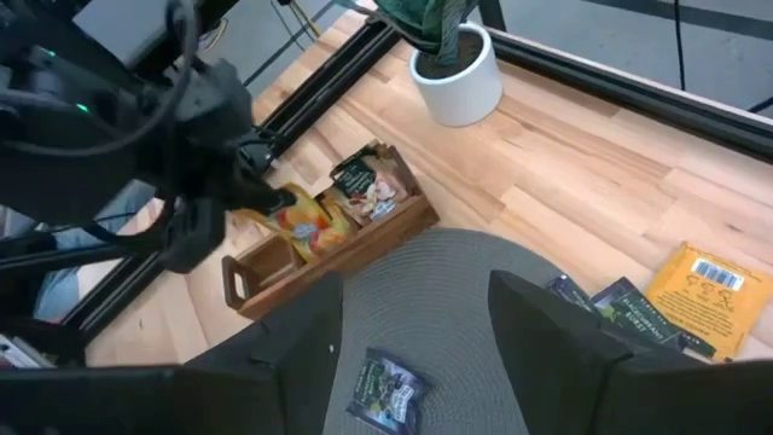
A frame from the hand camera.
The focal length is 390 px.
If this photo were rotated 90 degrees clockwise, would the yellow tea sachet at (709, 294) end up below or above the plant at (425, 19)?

below

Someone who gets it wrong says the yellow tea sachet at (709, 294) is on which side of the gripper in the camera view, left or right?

left

